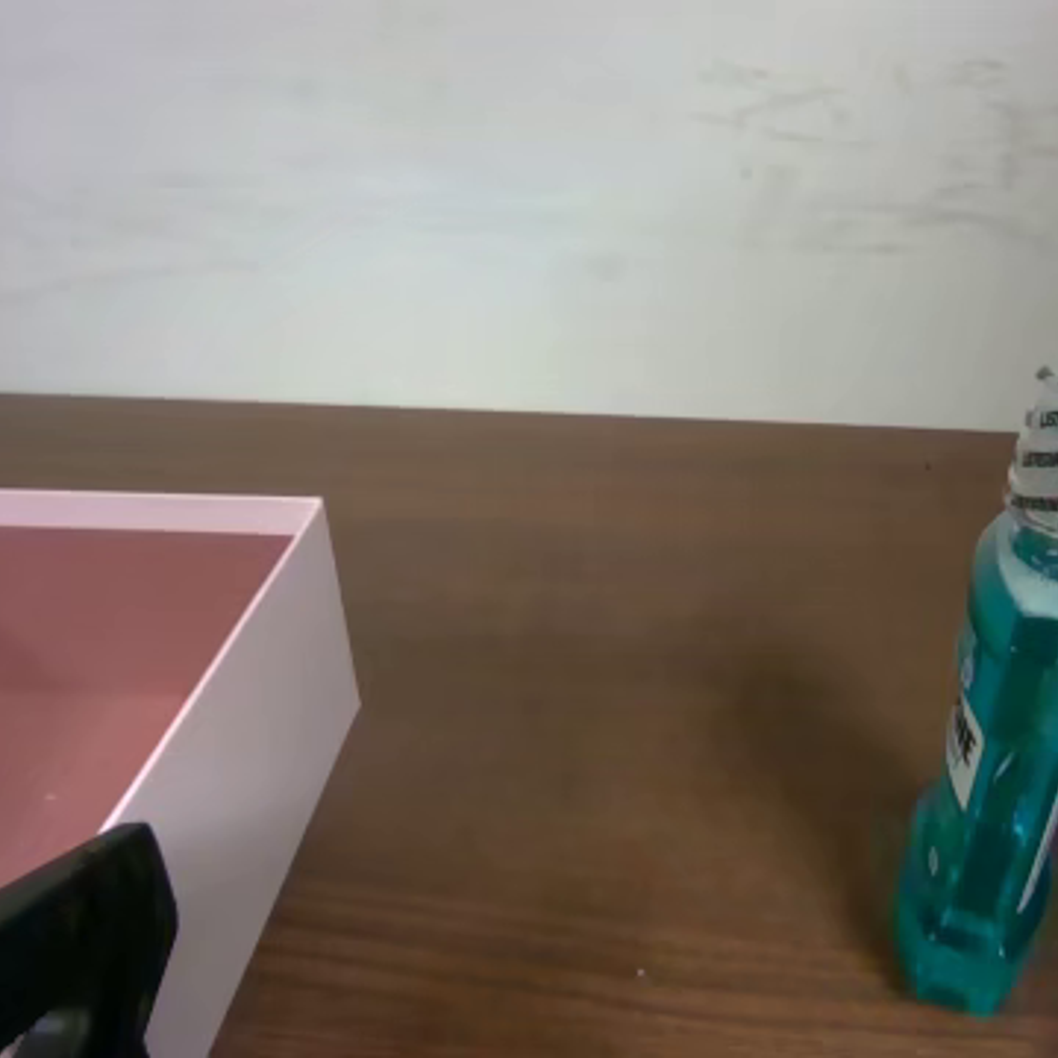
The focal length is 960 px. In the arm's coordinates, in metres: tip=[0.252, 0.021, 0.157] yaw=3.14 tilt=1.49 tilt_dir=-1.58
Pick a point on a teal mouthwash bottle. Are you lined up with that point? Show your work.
Teal mouthwash bottle: at (1033, 733)
Spot straight below the gripper: below the picture
Gap right in the picture: about 0.090 m
Gap up in the picture: about 0.096 m
Picture right, in the arm's axes = (cos(yaw), sin(yaw)) = (cos(3.14), sin(3.14)) = (-1.000, 0.002)
Picture up, in the arm's axes = (-sin(yaw), cos(yaw)) = (-0.002, -1.000)
Move = gap right * picture right + gap up * picture up = 0.090 * (-1.000, 0.002) + 0.096 * (-0.002, -1.000) = (-0.090, -0.096) m
New position = tip + move = (0.252, 0.021) + (-0.090, -0.096) = (0.162, -0.075) m
Length of the move = sqrt((-0.090)^2 + (-0.096)^2) = 0.132 m
Lined up (within 0.02 m)? 0.132 >= 0.02, so no
